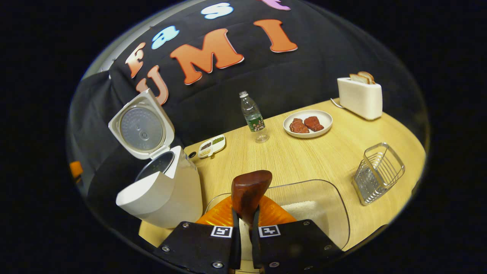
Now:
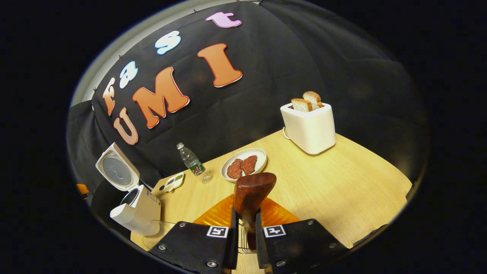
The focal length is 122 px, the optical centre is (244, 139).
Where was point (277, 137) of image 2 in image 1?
[329, 105]
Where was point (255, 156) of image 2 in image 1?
[316, 117]
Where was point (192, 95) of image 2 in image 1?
[247, 55]
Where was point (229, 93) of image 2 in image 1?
[284, 60]
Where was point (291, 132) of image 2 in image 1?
[347, 100]
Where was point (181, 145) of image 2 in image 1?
[245, 94]
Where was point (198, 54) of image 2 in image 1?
[254, 23]
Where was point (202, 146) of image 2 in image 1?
hidden
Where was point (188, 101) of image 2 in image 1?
[242, 58]
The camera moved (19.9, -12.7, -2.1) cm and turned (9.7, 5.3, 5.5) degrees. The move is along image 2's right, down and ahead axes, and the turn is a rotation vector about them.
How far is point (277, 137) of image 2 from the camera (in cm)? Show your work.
Match in image 1: (329, 105)
Lens distortion: too large to triangulate
Depth: about 57.9 cm
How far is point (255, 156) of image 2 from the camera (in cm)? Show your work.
Match in image 1: (316, 117)
Lens distortion: too large to triangulate
Depth: about 48.5 cm
